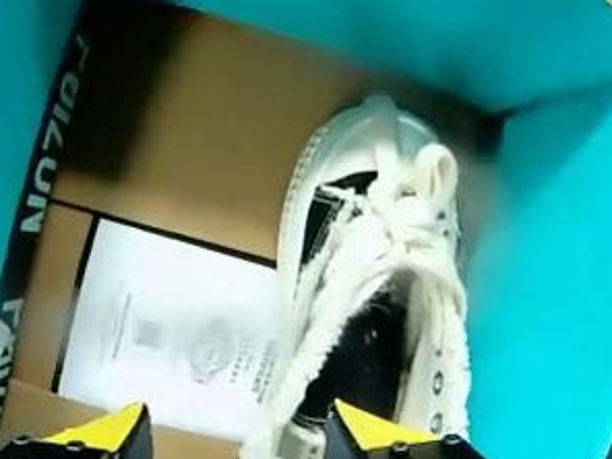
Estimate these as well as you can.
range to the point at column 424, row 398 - 18.6 cm.
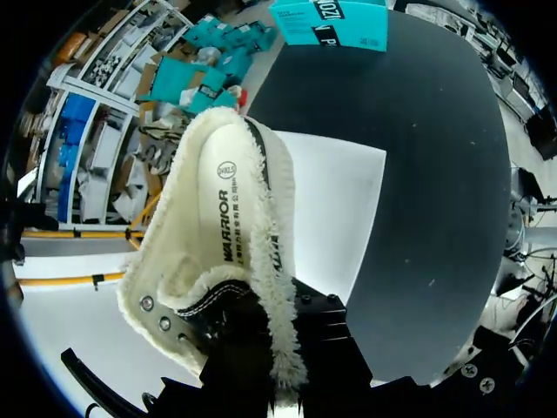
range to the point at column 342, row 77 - 32.3 cm.
